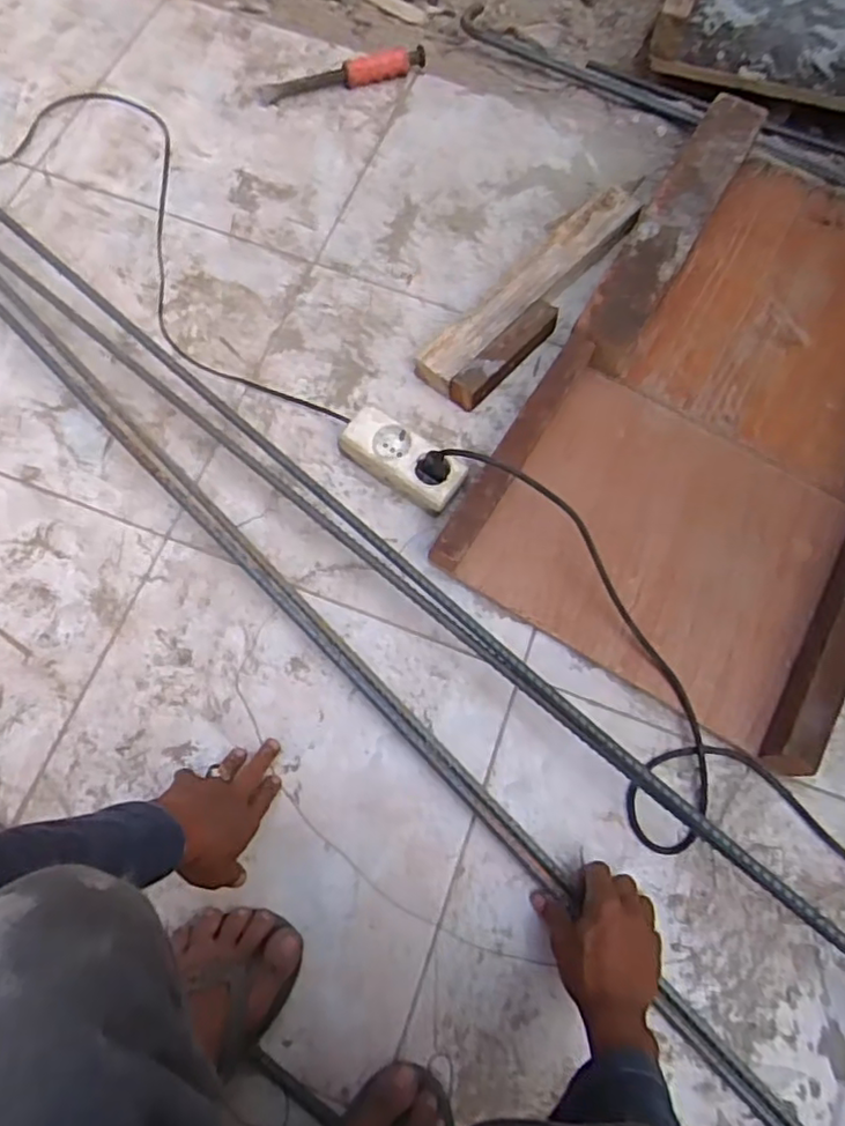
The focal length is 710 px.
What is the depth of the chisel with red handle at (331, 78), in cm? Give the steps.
Endpoints: (260, 93), (426, 56)
Physical size: about 23.8 cm
Size in pixels = sqrt((426 - 260)^2 + (93 - 56)^2) = 170 px
Depth = focal length * physical size / size in pixels = 710 * 23.8 / 170 = 99.4 cm
